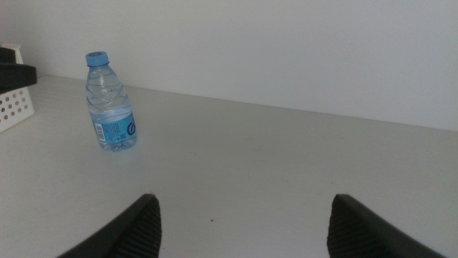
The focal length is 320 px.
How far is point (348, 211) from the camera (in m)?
0.100
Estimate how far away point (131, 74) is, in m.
0.785
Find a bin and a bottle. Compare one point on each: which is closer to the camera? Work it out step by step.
Bin: pixel (16, 107), depth ≈ 65.0 cm
Bottle: pixel (111, 100), depth ≈ 51.9 cm
Compare the depths: 51.9 < 65.0
Answer: bottle
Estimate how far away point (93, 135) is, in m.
0.620
